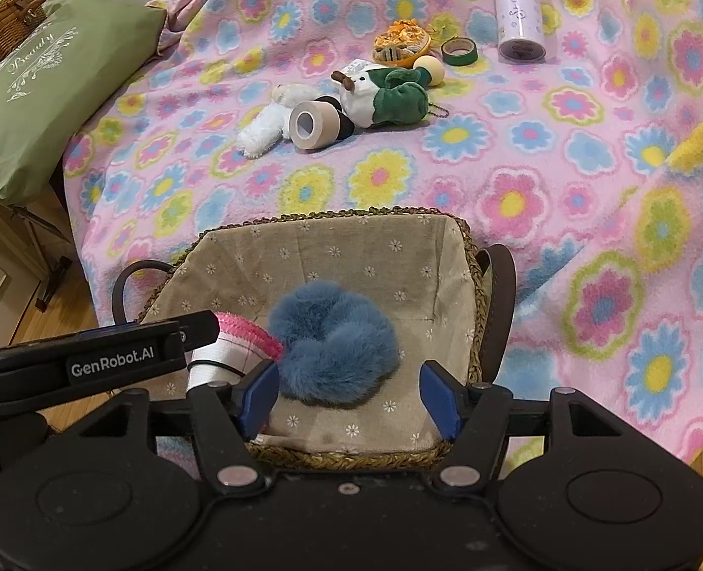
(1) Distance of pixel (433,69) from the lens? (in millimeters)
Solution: Around 369 millimetres
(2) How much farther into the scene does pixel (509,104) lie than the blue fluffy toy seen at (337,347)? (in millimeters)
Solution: Around 67 millimetres
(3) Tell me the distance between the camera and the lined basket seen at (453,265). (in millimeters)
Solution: Around 245 millimetres
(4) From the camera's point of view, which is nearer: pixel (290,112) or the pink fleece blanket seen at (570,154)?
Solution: The pink fleece blanket seen at (570,154)
